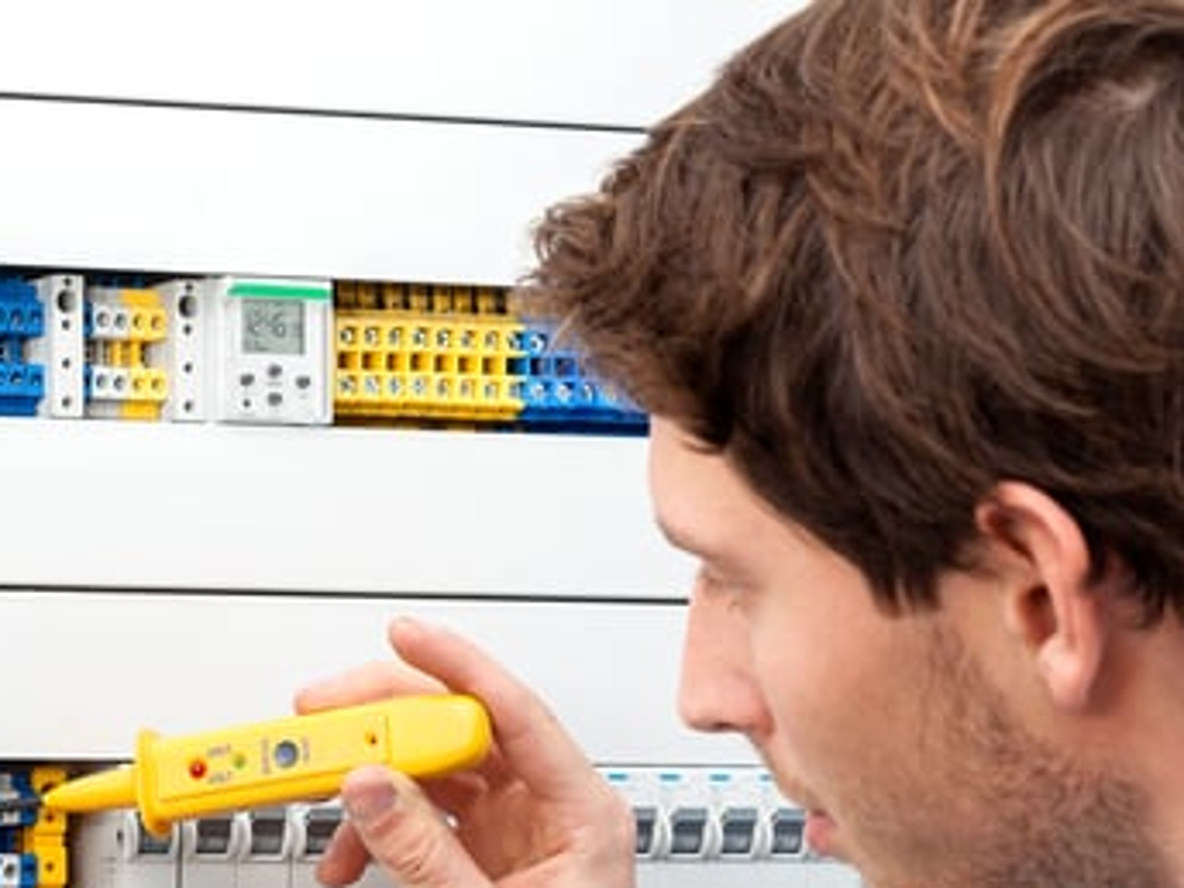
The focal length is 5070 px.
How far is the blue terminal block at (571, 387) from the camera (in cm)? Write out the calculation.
Endpoints: (515, 420), (646, 420)
Physical span ≈ 4.1 cm
Apparent span = 646 - 515 = 131 px
Distance = focal length · physical span / apparent span = 5070 · 4.1 / 131 = 158.7 cm
